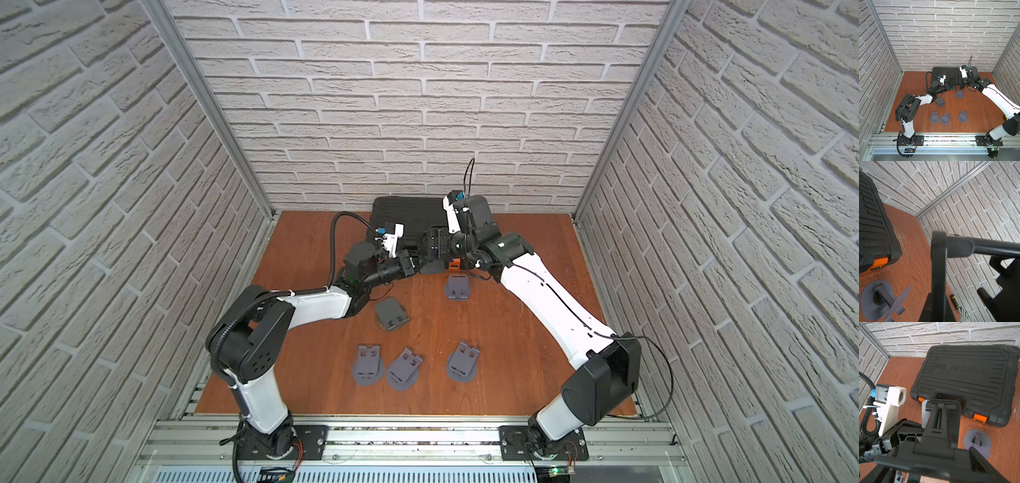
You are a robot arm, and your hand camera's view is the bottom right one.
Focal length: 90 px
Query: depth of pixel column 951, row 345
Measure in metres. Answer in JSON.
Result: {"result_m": 0.410}
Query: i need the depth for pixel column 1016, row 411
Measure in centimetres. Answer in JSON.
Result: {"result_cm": 33.2}
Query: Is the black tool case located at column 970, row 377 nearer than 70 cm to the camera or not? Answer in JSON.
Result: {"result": true}
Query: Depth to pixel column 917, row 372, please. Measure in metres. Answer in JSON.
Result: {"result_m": 0.521}
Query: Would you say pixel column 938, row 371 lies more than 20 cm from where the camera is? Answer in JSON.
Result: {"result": true}
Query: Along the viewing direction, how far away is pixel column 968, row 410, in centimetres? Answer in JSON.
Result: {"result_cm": 29.6}
